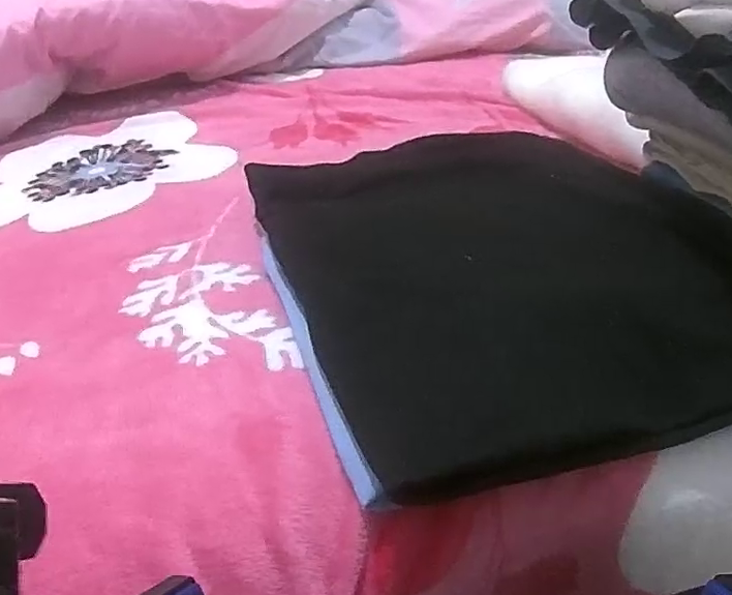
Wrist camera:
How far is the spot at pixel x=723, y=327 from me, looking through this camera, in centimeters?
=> 32.4 centimeters
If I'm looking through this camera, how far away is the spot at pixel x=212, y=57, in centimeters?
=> 80.1 centimeters
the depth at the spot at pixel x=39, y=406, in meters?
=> 0.335 meters
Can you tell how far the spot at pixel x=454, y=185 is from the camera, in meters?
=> 0.454 meters
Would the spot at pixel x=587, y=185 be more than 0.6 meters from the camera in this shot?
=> No
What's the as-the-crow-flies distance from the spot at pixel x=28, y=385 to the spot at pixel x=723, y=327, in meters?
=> 0.328 meters
